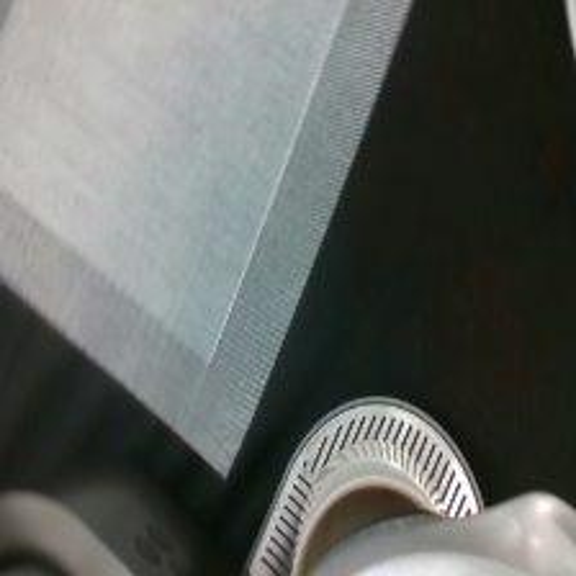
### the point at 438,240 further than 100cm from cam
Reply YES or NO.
NO.

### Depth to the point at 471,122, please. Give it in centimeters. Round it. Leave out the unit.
46

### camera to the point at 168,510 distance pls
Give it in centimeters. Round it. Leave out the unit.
43

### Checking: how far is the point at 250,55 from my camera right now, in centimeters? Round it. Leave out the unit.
47

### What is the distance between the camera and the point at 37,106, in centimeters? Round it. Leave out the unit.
49

